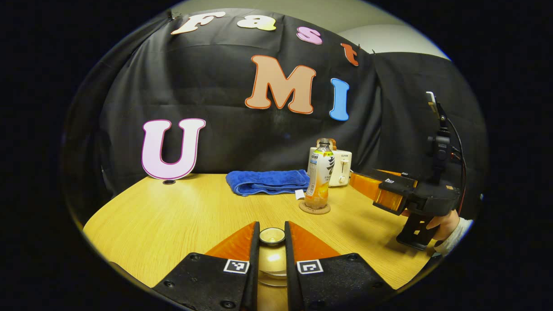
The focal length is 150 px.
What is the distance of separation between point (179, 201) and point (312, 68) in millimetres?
895

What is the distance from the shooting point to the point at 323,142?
34.1 cm

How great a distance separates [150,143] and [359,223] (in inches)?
30.80

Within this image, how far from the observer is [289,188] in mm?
474

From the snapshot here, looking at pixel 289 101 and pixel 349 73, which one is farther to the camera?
pixel 349 73

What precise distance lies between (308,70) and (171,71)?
0.679 meters

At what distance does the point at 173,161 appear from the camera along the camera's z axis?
20.28 inches

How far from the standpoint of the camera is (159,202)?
0.273 metres

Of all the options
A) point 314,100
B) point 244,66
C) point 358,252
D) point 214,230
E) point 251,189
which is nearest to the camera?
point 358,252

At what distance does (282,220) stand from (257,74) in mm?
643

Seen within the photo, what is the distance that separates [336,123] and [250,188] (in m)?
0.631

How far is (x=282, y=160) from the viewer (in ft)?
2.278

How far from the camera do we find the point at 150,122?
1.402 ft

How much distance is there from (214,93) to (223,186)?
0.431 meters

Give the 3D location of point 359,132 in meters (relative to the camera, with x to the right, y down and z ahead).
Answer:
(0.553, -0.178, 0.849)

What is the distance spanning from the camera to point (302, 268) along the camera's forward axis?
6.0cm

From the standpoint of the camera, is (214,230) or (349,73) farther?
(349,73)

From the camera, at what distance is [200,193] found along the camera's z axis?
0.388 metres

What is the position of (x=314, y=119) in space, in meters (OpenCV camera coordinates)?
(0.198, -0.211, 0.710)

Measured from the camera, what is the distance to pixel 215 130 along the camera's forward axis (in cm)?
56.1

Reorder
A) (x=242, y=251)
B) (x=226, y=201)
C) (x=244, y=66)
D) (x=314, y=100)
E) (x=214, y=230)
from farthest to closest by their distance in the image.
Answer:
(x=314, y=100), (x=244, y=66), (x=226, y=201), (x=214, y=230), (x=242, y=251)

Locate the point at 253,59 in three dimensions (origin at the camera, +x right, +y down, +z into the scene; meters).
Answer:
(-0.101, -0.507, 0.529)
